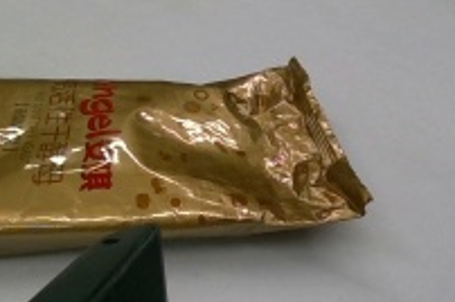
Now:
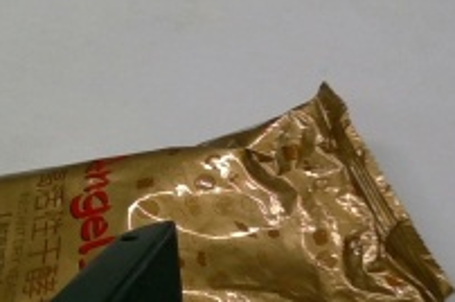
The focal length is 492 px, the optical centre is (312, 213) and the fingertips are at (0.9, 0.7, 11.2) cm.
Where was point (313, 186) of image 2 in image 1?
[276, 125]
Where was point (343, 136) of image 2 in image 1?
[303, 97]
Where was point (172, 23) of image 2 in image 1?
[166, 3]
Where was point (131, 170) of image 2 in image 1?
[133, 89]
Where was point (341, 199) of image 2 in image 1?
[297, 136]
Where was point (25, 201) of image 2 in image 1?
[41, 98]
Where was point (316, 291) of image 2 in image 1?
[270, 195]
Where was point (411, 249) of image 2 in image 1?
[345, 175]
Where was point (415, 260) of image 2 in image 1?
[347, 182]
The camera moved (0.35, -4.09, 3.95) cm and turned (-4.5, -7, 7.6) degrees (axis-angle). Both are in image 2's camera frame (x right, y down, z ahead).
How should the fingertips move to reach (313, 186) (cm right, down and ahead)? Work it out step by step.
In image 1: (276, 125)
Lens distortion: small
With the camera's turn undone = (276, 125) rotated by (4.5, 7, -7.6) degrees = (322, 87)
Parallax in y = 87 - 186 = -99 px
Pixels from centre = 87 - 213 = -126 px
Depth = (focal length * move down - pixels from centre * move ahead) / parallax = (492 * (-4.09) - (-126) * 3.95) / (-99) = (-2012.28 - (-497.7)) / (-99) = -1514.58 / (-99) = 15.3 cm
Right of the camera = (x - centre x) * depth / focal length = (313 - 312) * 15.3 / 492 = 0.0 cm
Down from the camera = (y - centre y) * depth / focal length = (186 - 213) * 15.3 / 492 = -0.8 cm
From the fingertips = (right, down, depth) - fingertips = (0.0, -0.8, 15.3) - (0.9, 0.7, 11.2) = (-0.9, -1.5, 4.1) cm
Between the fingers? no
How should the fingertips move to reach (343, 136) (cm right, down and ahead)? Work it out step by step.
In image 1: (303, 97)
Lens distortion: small
With the camera's turn undone = (303, 97) rotated by (4.5, 7, -7.6) degrees = (345, 53)
Parallax in y = 53 - 136 = -83 px
Pixels from centre = 53 - 213 = -160 px
Depth = (focal length * move down - pixels from centre * move ahead) / parallax = (492 * (-4.09) - (-160) * 3.95) / (-83) = (-2012.28 - (-632)) / (-83) = -1380.28 / (-83) = 16.6 cm
Right of the camera = (x - centre x) * depth / focal length = (343 - 312) * 16.6 / 492 = 1.0 cm
Down from the camera = (y - centre y) * depth / focal length = (136 - 213) * 16.6 / 492 = -2.6 cm
From the fingertips = (right, down, depth) - fingertips = (1.0, -2.6, 16.6) - (0.9, 0.7, 11.2) = (0.1, -3.3, 5.4) cm
Between the fingers? no
